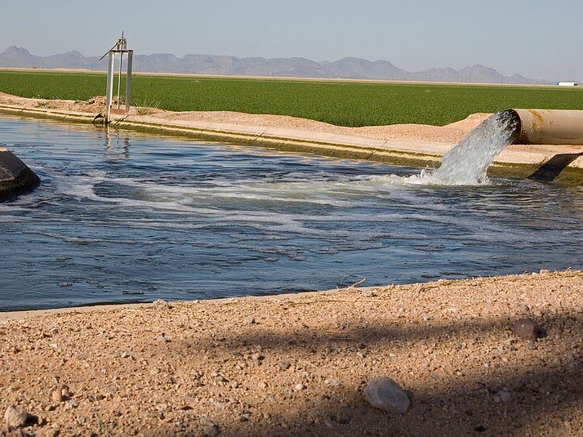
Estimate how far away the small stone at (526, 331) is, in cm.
532.8
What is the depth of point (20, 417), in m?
4.031
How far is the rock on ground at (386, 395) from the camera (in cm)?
437.1
